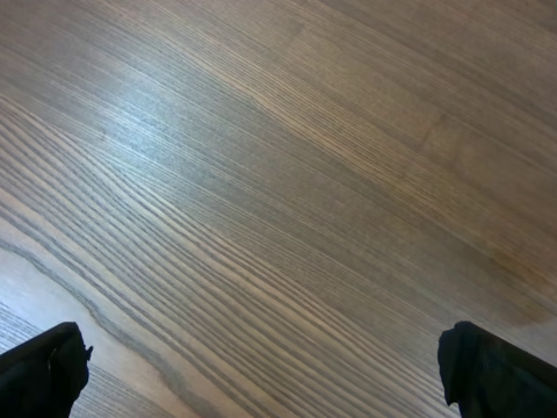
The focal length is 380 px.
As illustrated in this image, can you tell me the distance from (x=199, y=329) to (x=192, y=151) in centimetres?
15.9

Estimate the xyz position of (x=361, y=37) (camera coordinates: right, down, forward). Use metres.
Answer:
(0.084, -0.174, 0.385)

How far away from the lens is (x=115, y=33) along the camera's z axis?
1.186 ft

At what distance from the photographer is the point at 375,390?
0.328 meters

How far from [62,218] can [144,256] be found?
3.17 inches

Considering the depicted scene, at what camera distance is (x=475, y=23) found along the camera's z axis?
400 mm

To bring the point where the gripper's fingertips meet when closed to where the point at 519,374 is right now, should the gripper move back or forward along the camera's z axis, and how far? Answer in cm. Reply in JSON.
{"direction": "back", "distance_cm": 2.3}

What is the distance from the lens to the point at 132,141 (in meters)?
0.345

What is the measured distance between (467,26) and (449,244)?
233mm

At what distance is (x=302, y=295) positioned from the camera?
33.6 cm

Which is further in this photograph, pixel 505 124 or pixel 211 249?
pixel 505 124

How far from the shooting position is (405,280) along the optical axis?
34.7 centimetres

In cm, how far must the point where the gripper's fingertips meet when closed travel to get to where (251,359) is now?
24.8

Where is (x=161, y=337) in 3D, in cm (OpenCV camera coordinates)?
(-10.0, 11.0, 31.9)

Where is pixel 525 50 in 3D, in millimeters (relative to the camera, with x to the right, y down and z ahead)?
(260, -167, 400)

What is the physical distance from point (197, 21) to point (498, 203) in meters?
0.345

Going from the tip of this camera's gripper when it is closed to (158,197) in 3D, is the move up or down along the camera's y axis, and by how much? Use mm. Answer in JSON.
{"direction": "up", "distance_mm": 44}

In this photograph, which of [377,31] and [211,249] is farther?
[377,31]

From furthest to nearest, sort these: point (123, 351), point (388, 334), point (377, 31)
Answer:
point (377, 31)
point (388, 334)
point (123, 351)

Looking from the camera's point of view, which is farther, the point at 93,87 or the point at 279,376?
the point at 93,87

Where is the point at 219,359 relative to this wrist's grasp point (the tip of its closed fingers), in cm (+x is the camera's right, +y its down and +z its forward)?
(-4.7, 9.5, 22.5)

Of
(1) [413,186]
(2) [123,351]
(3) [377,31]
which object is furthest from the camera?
(3) [377,31]

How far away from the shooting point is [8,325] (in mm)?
309

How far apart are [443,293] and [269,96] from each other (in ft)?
0.806

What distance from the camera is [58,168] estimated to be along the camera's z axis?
1.097ft

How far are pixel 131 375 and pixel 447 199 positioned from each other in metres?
0.326

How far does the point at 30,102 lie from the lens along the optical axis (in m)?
0.342
